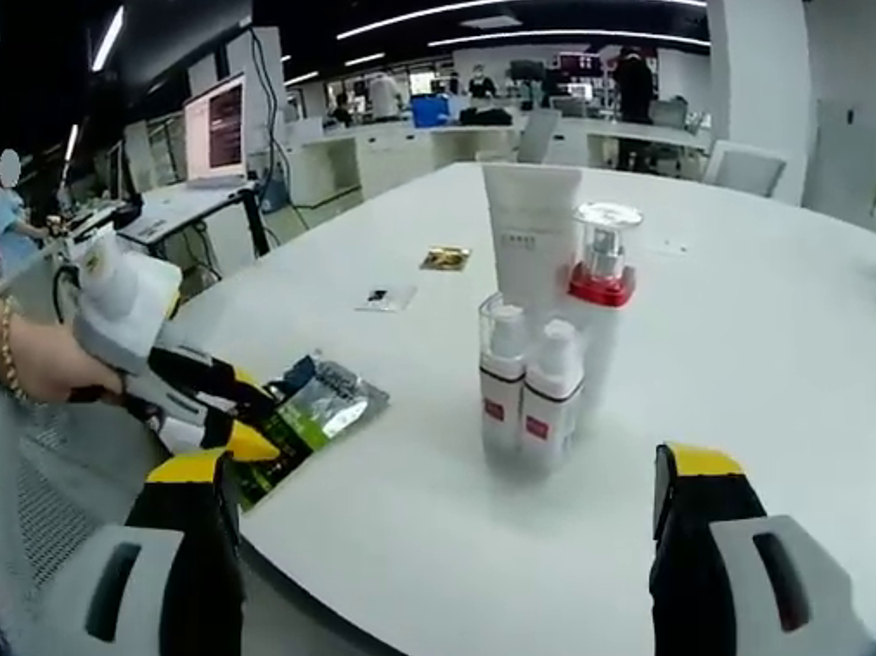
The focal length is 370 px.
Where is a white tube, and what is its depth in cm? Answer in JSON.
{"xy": [530, 199], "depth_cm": 20.8}
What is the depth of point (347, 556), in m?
0.18
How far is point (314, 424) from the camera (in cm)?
28.8
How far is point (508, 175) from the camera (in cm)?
20.9
